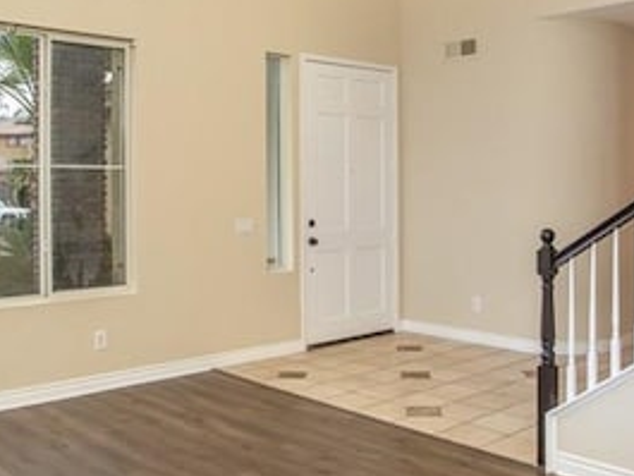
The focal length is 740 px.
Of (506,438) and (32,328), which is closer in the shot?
(506,438)

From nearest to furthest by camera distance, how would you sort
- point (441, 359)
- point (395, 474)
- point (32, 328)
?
point (395, 474) < point (32, 328) < point (441, 359)

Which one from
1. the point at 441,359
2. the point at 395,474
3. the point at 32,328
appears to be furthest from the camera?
the point at 441,359

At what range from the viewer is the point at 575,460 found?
11.7 feet

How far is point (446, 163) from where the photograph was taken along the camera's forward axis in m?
6.73

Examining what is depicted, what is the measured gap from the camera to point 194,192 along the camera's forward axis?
5.68 metres

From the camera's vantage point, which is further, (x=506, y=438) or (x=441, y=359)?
(x=441, y=359)

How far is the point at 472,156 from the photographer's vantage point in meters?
6.52

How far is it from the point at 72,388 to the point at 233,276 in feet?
4.70

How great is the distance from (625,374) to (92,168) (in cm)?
373

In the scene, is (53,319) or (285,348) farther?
(285,348)

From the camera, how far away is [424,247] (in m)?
6.94

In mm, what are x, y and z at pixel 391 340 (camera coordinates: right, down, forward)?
(679, 911, 6723)

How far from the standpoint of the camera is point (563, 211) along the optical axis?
6059 millimetres

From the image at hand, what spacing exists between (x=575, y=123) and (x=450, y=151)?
115 centimetres

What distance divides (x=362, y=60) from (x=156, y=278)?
9.03ft

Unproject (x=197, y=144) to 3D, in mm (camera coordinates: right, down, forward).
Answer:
(-896, -718, 5664)

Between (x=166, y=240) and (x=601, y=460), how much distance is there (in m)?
3.35

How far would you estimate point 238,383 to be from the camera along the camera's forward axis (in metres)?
5.40

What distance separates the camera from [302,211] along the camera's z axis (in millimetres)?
6314

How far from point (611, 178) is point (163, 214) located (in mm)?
3729

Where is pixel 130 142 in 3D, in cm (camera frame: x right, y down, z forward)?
(-132, -69, 536)

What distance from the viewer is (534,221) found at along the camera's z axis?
6.12m
